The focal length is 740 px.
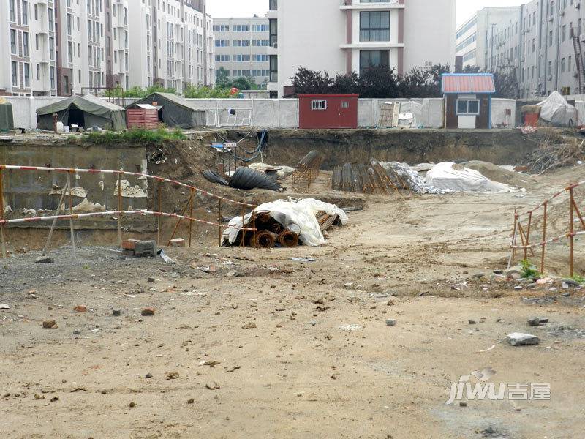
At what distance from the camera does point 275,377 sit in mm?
6516

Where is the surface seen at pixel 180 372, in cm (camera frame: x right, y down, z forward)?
(-102, 139, 670)

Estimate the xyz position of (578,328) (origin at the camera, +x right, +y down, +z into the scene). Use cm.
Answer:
(300, 114, 774)

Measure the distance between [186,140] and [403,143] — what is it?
1350cm

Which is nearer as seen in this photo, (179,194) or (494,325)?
(494,325)

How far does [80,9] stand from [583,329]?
7804cm

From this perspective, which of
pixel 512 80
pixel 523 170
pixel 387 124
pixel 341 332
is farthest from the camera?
pixel 512 80

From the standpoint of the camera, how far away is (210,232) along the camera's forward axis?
2477 cm

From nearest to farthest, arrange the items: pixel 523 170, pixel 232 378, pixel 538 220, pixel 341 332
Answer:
pixel 232 378, pixel 341 332, pixel 538 220, pixel 523 170

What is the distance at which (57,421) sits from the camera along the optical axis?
5582 millimetres

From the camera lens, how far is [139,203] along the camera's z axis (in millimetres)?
27484

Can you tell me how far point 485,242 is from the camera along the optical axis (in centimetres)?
1770

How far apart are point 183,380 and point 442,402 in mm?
2236

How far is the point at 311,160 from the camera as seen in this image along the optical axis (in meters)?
37.4

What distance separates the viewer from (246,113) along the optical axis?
44031mm

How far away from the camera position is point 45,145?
91.9ft

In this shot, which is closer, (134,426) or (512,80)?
(134,426)

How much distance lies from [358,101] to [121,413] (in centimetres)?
4021

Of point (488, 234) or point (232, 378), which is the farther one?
point (488, 234)

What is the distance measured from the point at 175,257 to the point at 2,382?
5.94 m

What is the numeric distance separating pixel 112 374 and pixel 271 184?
2279cm

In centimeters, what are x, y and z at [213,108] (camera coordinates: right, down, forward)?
(-475, -669, 4456)

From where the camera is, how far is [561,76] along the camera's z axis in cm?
6381
